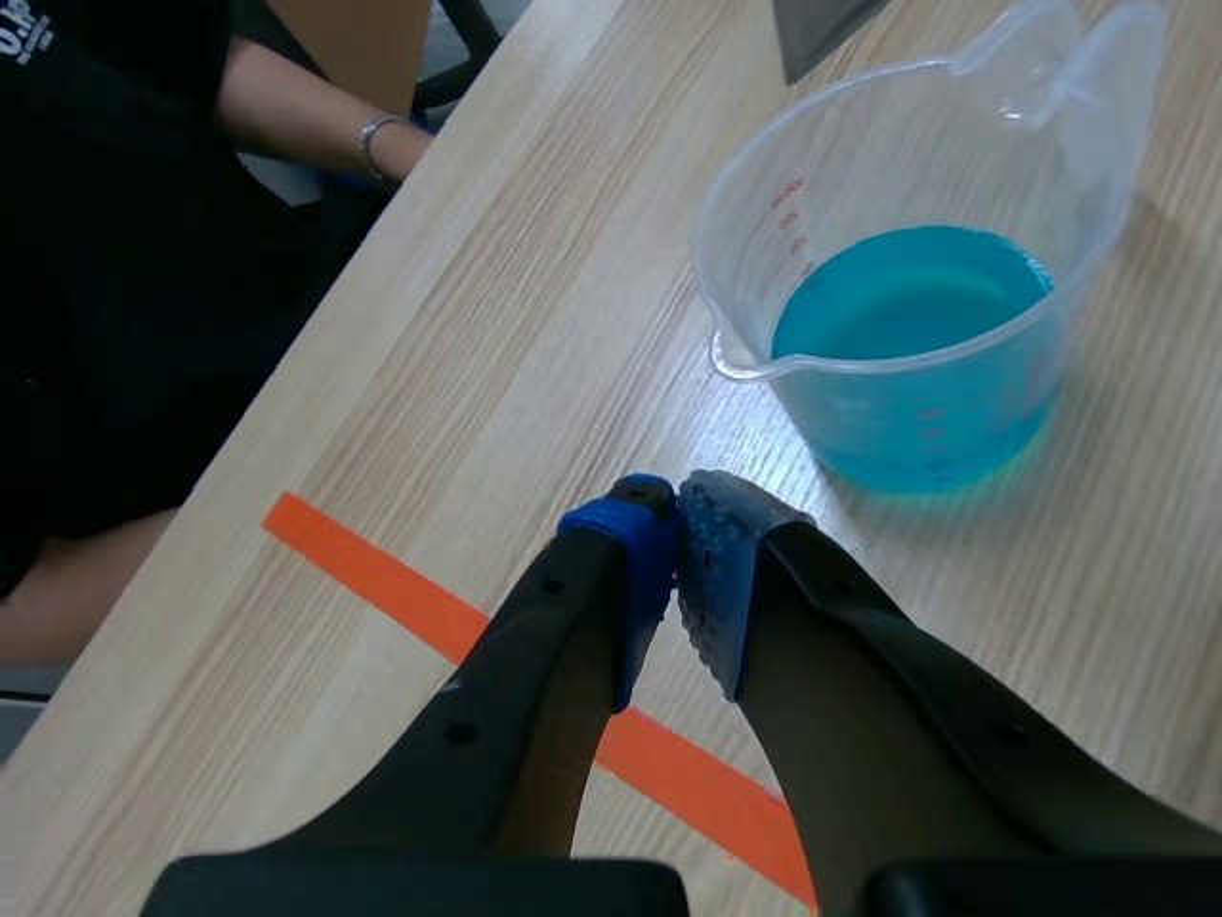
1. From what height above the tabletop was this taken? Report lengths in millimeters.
It's 226 mm up.
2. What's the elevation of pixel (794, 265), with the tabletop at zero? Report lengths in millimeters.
Its height is 43 mm.
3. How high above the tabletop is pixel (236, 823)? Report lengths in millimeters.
It's 0 mm up.
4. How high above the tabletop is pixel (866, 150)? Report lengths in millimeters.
It's 66 mm up.
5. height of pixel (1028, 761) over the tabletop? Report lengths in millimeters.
It's 150 mm up.
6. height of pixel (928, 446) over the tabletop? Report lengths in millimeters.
Its height is 41 mm.
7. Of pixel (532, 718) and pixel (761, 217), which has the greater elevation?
Pixel (532, 718) is higher.
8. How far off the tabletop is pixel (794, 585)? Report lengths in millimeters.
It's 138 mm up.
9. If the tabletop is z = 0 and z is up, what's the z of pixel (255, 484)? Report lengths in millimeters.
It's 0 mm up.
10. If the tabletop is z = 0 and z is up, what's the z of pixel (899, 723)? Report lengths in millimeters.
It's 146 mm up.
